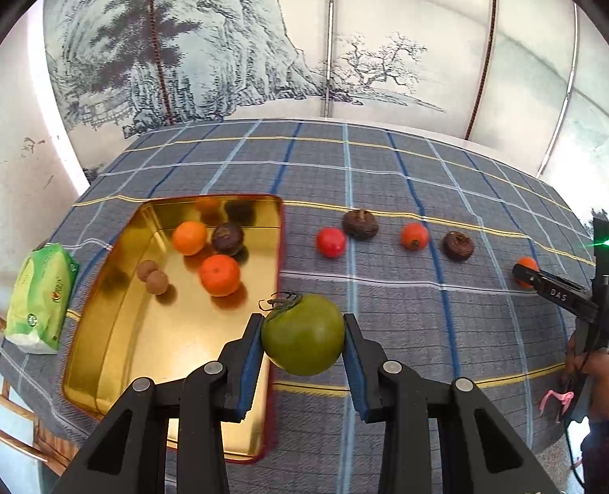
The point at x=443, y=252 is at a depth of 27cm.
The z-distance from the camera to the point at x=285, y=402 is 16cm.
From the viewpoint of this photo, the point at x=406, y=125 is 68cm away.
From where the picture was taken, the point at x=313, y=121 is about 55cm away.
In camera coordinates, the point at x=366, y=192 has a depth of 35cm.
